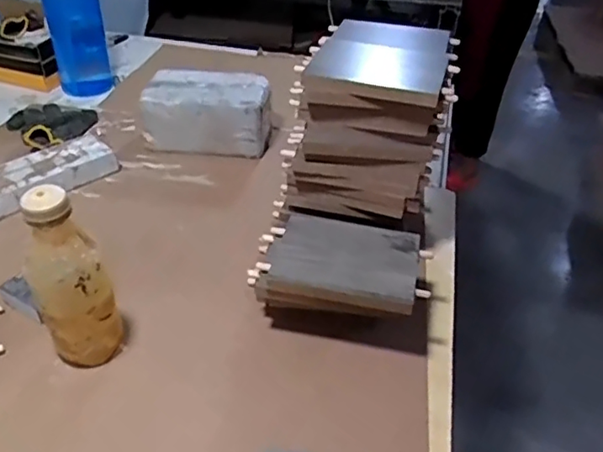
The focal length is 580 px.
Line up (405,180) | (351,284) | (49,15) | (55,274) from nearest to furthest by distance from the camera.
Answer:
(55,274)
(351,284)
(405,180)
(49,15)

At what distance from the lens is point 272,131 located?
3.512 feet

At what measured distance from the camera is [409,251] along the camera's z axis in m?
0.65

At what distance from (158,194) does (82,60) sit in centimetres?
47.5

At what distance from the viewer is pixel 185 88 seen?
3.185ft

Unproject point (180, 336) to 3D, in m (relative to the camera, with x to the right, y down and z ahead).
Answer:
(-0.138, 0.126, 0.658)

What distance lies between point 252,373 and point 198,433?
8.9 cm

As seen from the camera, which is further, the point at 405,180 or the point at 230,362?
the point at 405,180

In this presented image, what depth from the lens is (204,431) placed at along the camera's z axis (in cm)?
57.1

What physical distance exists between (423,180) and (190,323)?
33.4cm

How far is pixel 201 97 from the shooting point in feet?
3.12

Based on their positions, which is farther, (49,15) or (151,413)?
(49,15)

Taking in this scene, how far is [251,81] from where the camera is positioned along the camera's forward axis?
0.99 meters

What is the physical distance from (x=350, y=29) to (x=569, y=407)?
1.32 m

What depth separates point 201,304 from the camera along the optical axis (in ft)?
2.24

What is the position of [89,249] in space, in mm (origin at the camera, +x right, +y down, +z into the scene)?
(-202, 22, 551)

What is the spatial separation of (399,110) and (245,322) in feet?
0.99

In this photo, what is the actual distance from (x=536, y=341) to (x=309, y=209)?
4.091ft

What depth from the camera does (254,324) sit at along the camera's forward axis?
26.68 inches

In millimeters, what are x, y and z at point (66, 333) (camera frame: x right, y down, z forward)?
(-238, 109, 583)

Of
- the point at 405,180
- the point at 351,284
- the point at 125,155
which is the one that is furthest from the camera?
the point at 125,155

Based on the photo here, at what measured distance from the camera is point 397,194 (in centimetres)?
71.6

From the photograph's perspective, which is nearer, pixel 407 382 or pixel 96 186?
pixel 407 382
